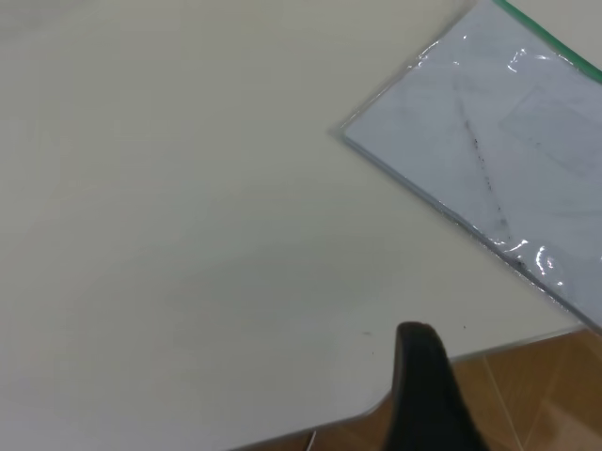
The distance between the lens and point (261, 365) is 47.0 centimetres.
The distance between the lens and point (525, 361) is 148.8 centimetres.
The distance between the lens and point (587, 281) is 49.5 centimetres.
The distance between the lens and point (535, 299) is 48.9 centimetres.
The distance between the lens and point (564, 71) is 59.2 centimetres.
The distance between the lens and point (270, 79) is 60.5 centimetres.
